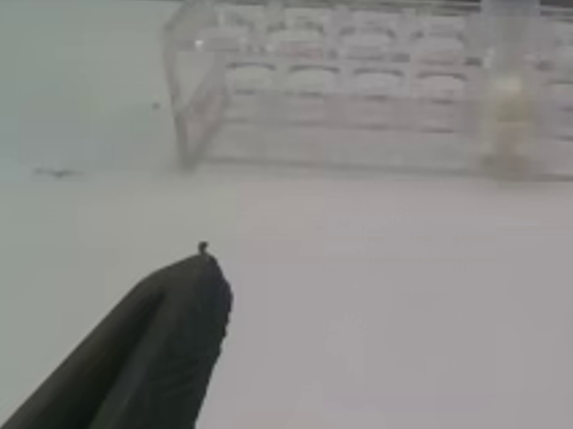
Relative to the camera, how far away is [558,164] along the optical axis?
47.4 centimetres

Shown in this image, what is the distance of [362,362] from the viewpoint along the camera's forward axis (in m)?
0.36

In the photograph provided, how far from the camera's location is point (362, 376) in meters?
0.36

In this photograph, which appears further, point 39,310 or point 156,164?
point 156,164

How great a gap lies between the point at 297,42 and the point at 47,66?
20.2cm

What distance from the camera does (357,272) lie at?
413mm

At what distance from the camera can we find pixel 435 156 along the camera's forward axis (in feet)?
1.59

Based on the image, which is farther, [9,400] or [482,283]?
[482,283]

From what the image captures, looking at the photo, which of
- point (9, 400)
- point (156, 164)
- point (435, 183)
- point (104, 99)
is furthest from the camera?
point (104, 99)

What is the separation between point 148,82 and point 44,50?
92mm

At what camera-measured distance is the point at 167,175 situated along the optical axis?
0.50 meters

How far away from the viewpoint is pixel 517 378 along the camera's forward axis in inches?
13.57

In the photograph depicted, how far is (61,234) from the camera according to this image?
0.46 m

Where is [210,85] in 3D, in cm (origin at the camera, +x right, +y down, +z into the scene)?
(-3.7, -6.7, 50.6)

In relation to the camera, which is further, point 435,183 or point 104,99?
point 104,99

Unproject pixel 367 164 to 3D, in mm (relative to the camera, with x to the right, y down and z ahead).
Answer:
(46, -27, 492)

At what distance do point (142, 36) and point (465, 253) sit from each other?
0.34 m

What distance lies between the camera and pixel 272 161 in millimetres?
505

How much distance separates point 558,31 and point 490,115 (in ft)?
0.23

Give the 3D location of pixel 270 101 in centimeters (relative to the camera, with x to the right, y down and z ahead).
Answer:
(-0.6, -5.9, 49.3)

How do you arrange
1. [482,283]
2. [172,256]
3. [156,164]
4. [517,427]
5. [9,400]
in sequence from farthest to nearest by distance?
1. [156,164]
2. [172,256]
3. [482,283]
4. [9,400]
5. [517,427]

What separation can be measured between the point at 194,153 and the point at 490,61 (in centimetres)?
16.7

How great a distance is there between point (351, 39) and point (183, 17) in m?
0.09
